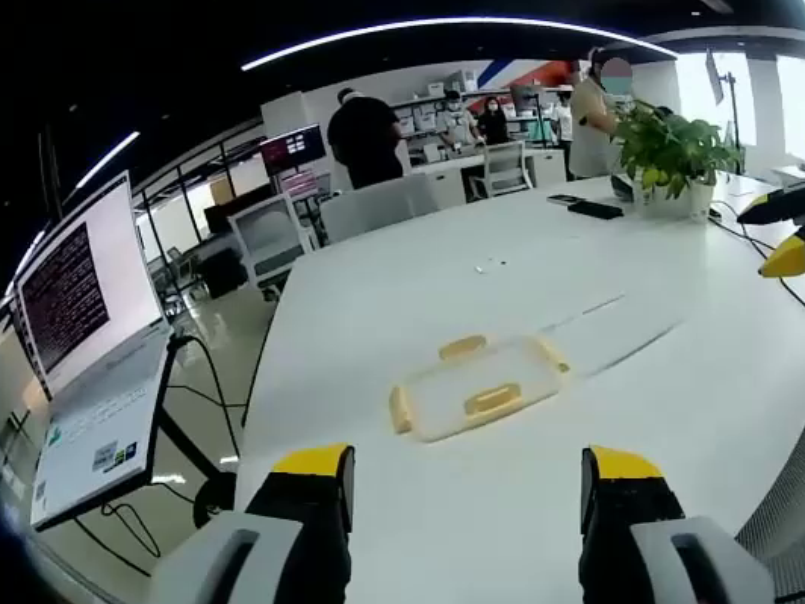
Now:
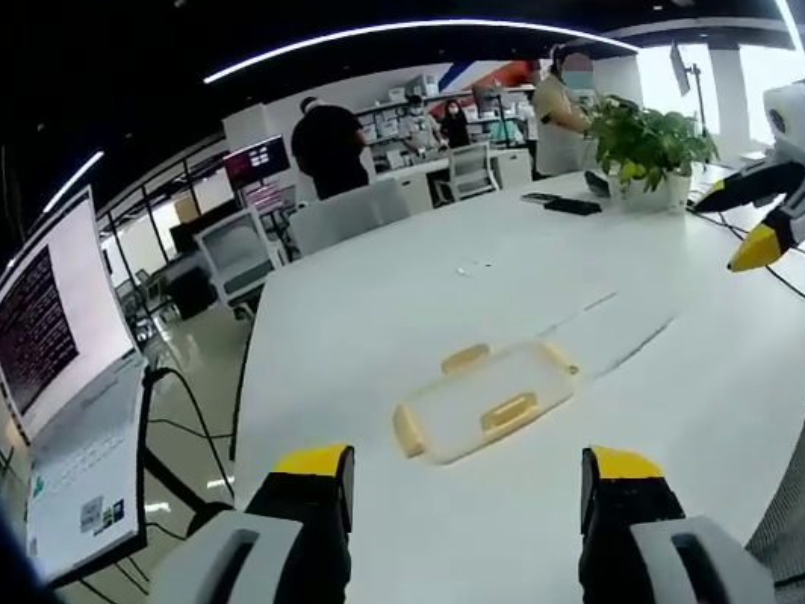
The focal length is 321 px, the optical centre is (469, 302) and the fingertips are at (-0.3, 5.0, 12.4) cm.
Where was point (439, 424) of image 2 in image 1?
[429, 406]
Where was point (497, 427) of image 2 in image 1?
[480, 413]
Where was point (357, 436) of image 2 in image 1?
[356, 412]
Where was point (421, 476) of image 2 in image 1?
[409, 453]
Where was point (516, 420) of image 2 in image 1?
[500, 408]
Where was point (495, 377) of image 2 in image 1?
[489, 368]
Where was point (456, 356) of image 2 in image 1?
[454, 344]
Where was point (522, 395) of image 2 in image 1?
[507, 386]
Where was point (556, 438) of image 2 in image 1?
[536, 429]
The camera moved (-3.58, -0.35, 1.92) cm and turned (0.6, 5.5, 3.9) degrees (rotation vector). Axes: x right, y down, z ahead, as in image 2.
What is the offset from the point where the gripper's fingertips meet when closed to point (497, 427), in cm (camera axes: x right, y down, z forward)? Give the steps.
Match in image 1: (480, 413)
Lens distortion: small
With the camera's turn undone = (480, 413) rotated by (-0.6, -5.5, -3.9) degrees = (457, 417)
Parallax in x = 457 − 497 = -40 px
Pixels from centre = 457 − 469 = -12 px
Depth = (focal length × move right − pixels from centre × move ahead) ÷ parallax = (321 × (-3.58) − (-12) × 1.92) ÷ (-40) = (-1149.18 − (-23.04)) ÷ (-40) = -1126.14 ÷ (-40) = 28.2 cm
Right of the camera ≈ 2.6 cm
Down from the camera ≈ 11.6 cm
From the fingertips = (right, down, depth) − fingertips = (2.6, 11.6, 28.2) − (-0.3, 5.0, 12.4) = (2.9, 6.6, 15.8) cm
Between the fingers? no
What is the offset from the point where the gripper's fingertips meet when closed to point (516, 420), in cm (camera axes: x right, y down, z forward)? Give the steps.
Match in image 1: (500, 408)
Lens distortion: small
With the camera's turn undone = (500, 408) rotated by (-0.6, -5.5, -3.9) degrees = (476, 410)
Parallax in x = 476 − 516 = -40 px
Pixels from centre = 476 − 469 = 7 px
Depth = (focal length × move right − pixels from centre × move ahead) ÷ parallax = (321 × (-3.58) − 7 × 1.92) ÷ (-40) = (-1149.18 − 13.44) ÷ (-40) = -1162.62 ÷ (-40) = 29.1 cm
Right of the camera ≈ 4.5 cm
Down from the camera ≈ 11.2 cm
From the fingertips = (right, down, depth) − fingertips = (4.5, 11.2, 29.1) − (-0.3, 5.0, 12.4) = (4.8, 6.2, 16.7) cm
Between the fingers? no
